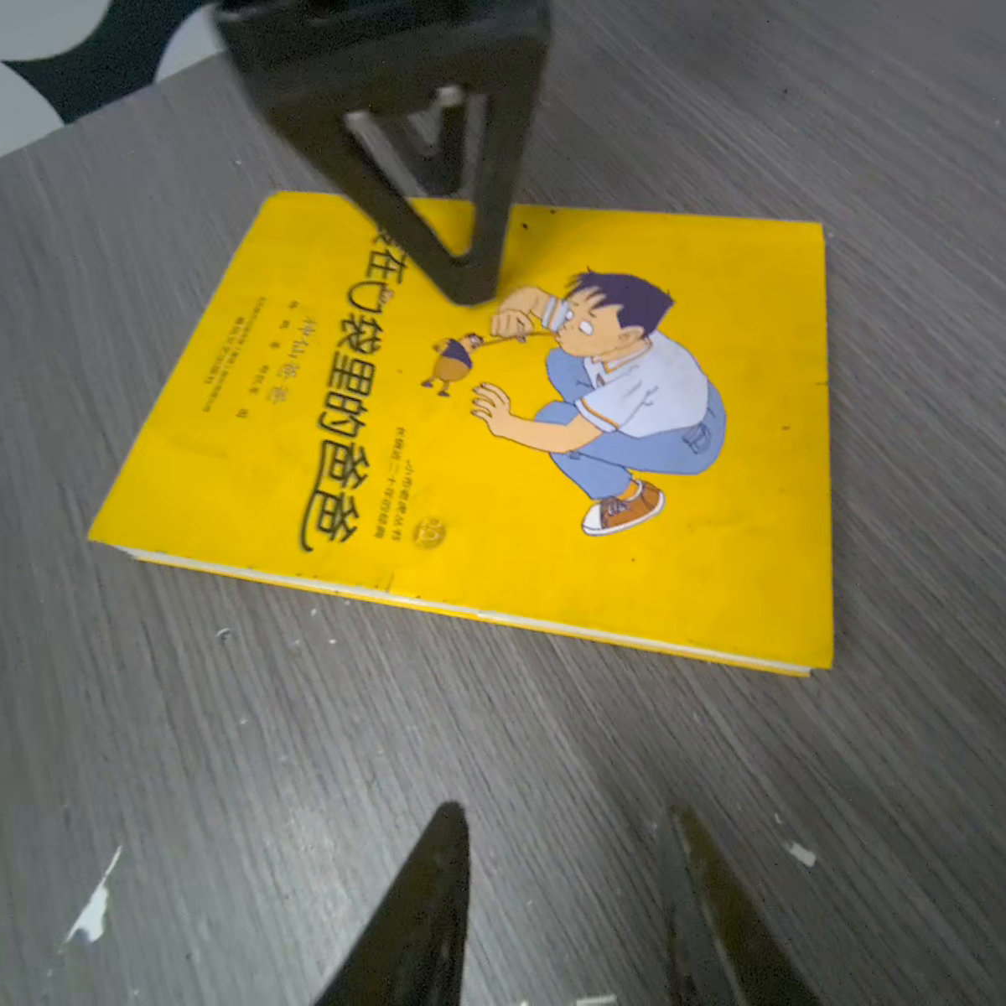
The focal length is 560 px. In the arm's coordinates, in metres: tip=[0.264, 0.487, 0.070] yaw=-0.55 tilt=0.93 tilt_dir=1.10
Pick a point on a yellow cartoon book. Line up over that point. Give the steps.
Yellow cartoon book: pixel (550, 458)
Going straight down, the gripper lands at: (586, 823)
Gap right in the image ≈ -0.008 m
Gap up in the image ≈ 0.093 m
Image right, in the arm's axes = (cos(yaw), sin(yaw)) = (cos(-0.55), sin(-0.55)) = (0.853, -0.523)
Image up, in the arm's axes = (-sin(yaw), cos(yaw)) = (0.523, 0.853)
Move = gap right × image right + gap up × image up = -0.008 × (0.853, -0.523) + 0.093 × (0.523, 0.853) = (0.042, 0.084) m
New position = tip + move = (0.264, 0.487) + (0.042, 0.084) = (0.306, 0.571) m
Length of the move = √(0.042² + 0.084²) = 0.094 m
Already lined up (within 0.02 m)? 0.094 ≥ 0.02, so no
